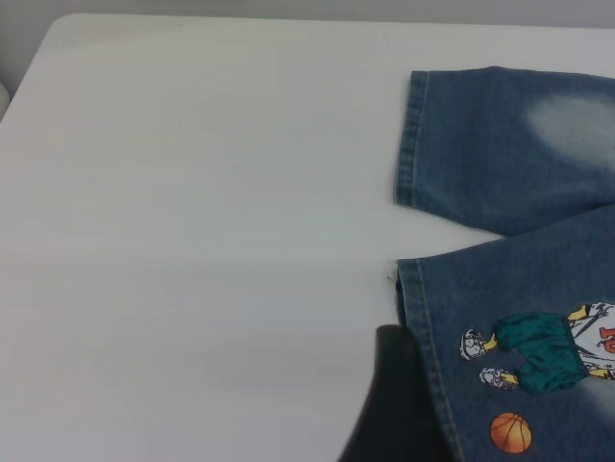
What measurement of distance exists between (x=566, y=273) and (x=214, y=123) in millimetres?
366

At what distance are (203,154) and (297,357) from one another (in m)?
0.239

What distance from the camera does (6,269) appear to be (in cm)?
50.5

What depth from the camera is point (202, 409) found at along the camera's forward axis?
1.426 feet

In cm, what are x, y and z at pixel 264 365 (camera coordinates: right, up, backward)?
(-3.8, -9.8, -45.5)

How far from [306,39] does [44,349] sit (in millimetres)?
446

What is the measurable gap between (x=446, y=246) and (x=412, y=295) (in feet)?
0.208

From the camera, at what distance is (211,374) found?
45.0cm

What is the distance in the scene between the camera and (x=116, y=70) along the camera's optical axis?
66.1 cm

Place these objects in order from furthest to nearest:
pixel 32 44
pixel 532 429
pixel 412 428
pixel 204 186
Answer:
pixel 32 44 → pixel 204 186 → pixel 532 429 → pixel 412 428

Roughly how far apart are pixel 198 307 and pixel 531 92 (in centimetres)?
41.5

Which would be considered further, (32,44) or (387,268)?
(32,44)

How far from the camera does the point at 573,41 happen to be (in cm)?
69.8

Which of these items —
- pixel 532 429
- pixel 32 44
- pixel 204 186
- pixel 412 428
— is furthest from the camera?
pixel 32 44

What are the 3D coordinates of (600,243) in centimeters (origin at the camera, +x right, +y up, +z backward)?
(23.9, -0.4, -49.6)

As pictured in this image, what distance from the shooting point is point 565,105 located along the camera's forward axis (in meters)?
0.620

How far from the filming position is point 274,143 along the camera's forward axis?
597mm

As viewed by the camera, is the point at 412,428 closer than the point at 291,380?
Yes

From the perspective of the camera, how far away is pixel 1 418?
430 mm

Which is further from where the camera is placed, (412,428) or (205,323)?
(205,323)

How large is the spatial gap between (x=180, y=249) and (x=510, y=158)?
325mm

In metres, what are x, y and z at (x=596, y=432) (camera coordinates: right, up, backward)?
(0.201, -0.138, -0.423)

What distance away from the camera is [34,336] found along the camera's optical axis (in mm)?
468
